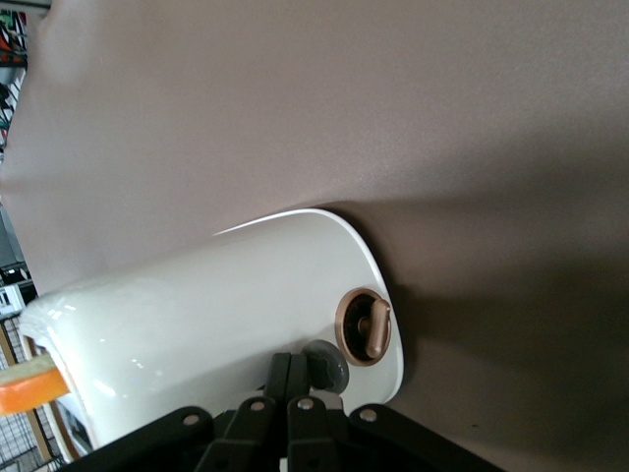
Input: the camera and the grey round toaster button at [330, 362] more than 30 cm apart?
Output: No.
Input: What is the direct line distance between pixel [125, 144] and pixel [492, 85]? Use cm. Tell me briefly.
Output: As the crow flies, pixel [125, 144] to pixel [492, 85] is 41.9 cm.
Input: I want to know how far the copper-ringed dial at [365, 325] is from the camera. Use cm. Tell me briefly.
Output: From the viewpoint of this photo, the copper-ringed dial at [365, 325] is 19.3 cm away.
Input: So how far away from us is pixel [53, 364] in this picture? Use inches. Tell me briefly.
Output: Looking through the camera, pixel [53, 364] is about 6.9 in away.
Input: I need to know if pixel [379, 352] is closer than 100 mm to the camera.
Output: No.
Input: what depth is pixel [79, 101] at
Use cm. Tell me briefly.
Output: Pixel [79, 101] lies at roughly 51.9 cm from the camera.
